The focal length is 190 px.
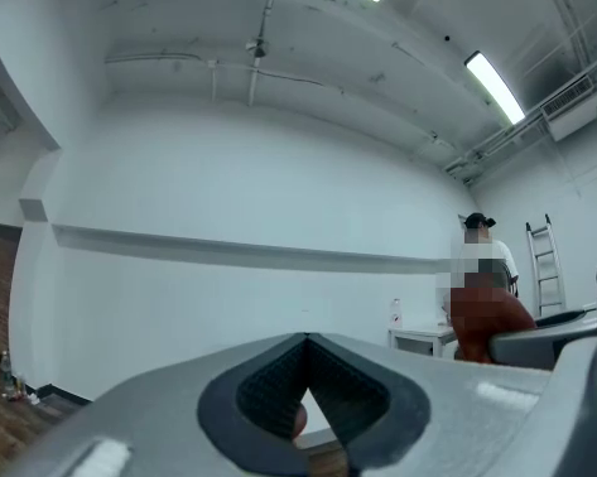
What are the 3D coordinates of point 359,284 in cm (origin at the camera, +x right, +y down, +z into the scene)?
(53.8, 41.3, 162.1)

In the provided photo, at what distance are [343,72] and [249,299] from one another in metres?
2.265

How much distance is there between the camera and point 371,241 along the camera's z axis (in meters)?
1.615

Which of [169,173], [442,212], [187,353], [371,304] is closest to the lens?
[187,353]

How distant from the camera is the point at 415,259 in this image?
178.3 cm

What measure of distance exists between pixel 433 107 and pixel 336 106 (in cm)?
122.8

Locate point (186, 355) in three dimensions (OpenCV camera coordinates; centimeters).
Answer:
(-77.7, 80.4, 108.8)

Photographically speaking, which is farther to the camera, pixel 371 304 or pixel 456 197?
pixel 456 197

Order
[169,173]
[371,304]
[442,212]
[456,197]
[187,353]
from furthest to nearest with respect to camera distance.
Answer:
1. [456,197]
2. [442,212]
3. [371,304]
4. [169,173]
5. [187,353]

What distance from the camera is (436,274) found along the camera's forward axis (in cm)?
195.8

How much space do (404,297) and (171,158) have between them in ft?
8.100

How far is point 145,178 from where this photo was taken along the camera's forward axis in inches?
46.87

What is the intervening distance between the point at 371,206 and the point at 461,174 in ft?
7.388

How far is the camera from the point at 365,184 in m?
1.801

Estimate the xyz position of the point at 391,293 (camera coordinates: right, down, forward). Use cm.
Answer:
(90.7, 53.8, 169.8)

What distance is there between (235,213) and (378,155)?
5.695 feet

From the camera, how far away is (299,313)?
1407 mm

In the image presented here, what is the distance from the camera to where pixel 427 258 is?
70.37 inches

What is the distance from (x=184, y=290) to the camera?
1.213 meters

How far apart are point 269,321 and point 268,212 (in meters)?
0.807

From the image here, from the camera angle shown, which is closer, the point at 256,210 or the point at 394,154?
the point at 256,210

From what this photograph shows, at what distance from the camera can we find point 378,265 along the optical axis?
1736mm
